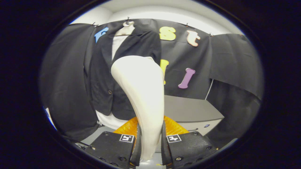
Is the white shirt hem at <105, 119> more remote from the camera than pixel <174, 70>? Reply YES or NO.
NO
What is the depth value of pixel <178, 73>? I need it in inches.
Its depth is about 28in.
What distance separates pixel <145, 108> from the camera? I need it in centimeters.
Roughly 10cm from the viewpoint.
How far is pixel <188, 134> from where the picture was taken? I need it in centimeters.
Around 6cm.
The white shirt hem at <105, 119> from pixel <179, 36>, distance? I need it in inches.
~40in
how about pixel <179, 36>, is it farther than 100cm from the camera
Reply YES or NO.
NO
